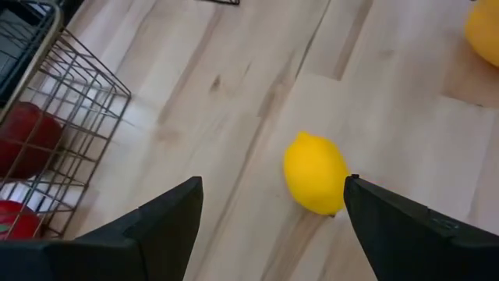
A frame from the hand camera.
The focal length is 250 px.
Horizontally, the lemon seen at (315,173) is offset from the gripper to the right.
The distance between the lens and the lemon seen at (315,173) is 18.9 centimeters.
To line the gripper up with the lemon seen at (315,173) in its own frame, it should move 3.7 centimeters to the right and 3.1 centimeters down.
